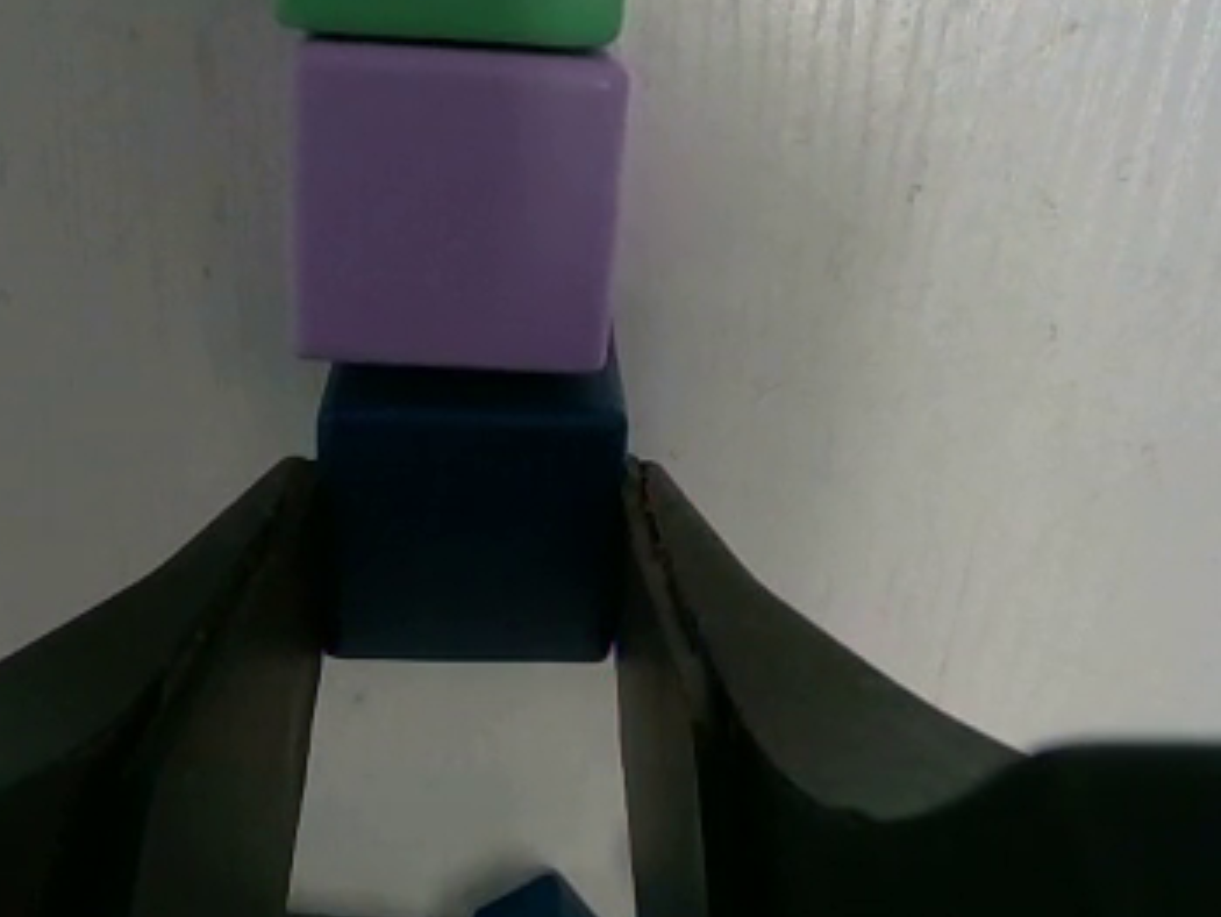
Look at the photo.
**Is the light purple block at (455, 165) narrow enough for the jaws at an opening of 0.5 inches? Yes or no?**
No.

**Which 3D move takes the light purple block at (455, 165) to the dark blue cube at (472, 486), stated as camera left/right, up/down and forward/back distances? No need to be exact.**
Right: 0 inches; down: 1 inch; forward: 1 inch.

